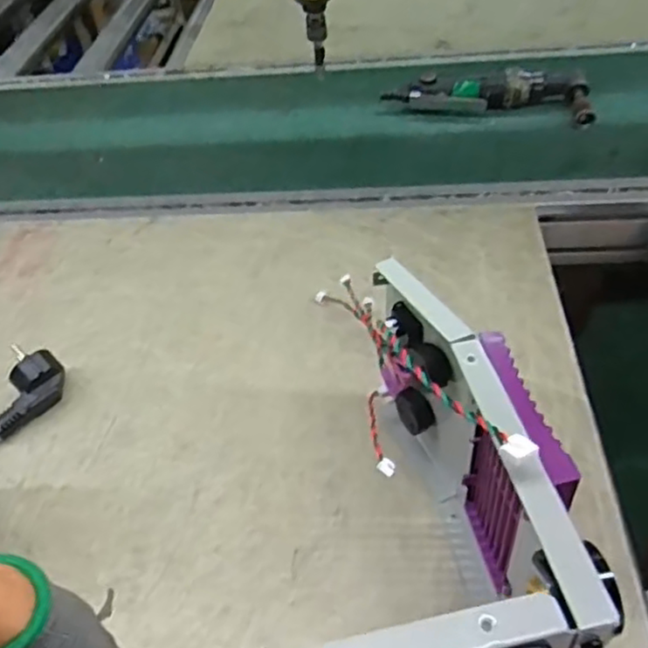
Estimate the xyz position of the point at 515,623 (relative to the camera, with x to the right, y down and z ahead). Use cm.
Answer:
(6.6, 10.4, 23.1)

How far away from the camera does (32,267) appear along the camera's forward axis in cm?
65.2

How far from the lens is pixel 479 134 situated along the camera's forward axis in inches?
29.99

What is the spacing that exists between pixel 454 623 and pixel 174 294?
1.420ft

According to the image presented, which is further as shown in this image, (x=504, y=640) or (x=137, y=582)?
(x=137, y=582)

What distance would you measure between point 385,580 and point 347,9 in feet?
3.056

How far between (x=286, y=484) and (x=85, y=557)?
0.448ft

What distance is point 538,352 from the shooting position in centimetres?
52.0

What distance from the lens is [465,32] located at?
976mm

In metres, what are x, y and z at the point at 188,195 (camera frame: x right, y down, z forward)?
(-0.149, -0.142, 0.734)

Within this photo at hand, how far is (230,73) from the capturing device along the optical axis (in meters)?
0.951

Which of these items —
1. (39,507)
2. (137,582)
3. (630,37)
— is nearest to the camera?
(137,582)

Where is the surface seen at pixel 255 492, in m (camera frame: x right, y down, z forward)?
(-0.046, 0.114, 0.451)

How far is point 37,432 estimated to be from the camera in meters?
0.505

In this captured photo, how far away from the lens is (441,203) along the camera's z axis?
676 mm

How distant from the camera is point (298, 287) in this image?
0.592 m

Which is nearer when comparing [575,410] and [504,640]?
[504,640]

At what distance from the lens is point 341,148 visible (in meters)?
0.782

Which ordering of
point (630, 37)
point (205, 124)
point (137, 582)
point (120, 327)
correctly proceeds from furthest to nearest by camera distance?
1. point (630, 37)
2. point (205, 124)
3. point (120, 327)
4. point (137, 582)

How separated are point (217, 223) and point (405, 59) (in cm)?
42.9

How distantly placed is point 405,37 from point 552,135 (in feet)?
1.130

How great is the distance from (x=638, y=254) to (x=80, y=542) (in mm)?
582

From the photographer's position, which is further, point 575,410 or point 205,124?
point 205,124
